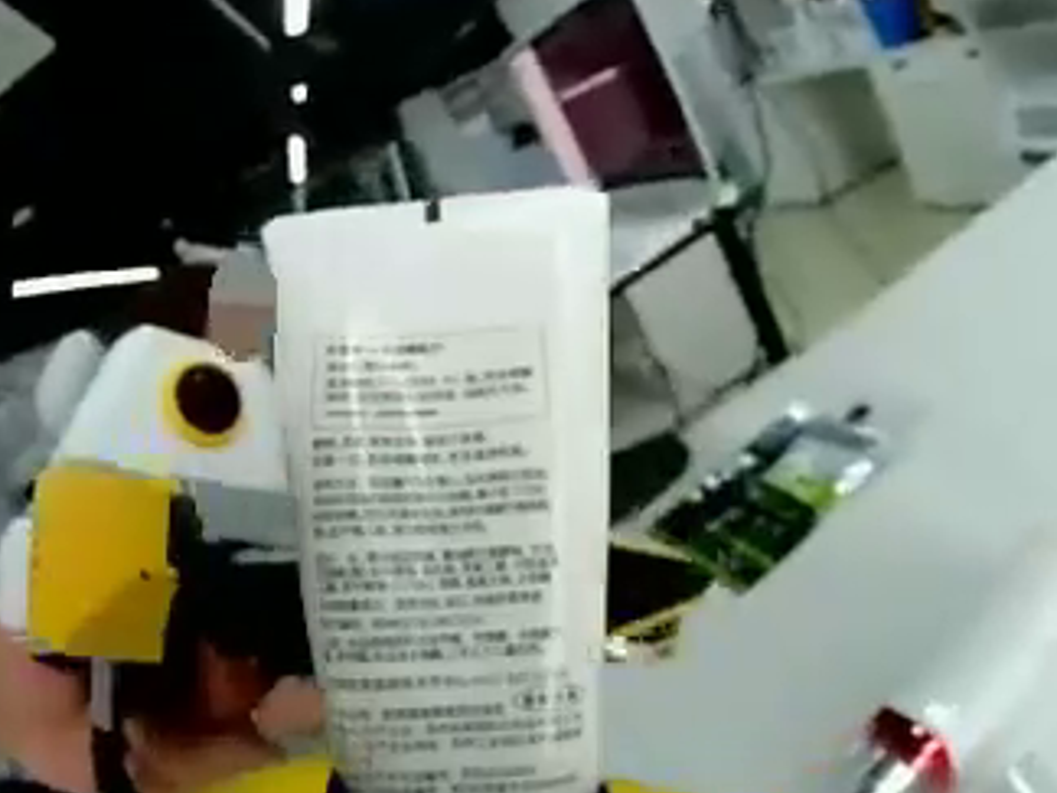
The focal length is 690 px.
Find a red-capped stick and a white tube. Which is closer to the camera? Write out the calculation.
Red-capped stick: pixel (970, 690), depth ≈ 19.7 cm
White tube: pixel (438, 624), depth ≈ 9.9 cm
Compare the depths: 9.9 < 19.7
Closer: white tube
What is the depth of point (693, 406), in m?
2.00
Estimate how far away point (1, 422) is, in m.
3.57
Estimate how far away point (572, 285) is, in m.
0.11
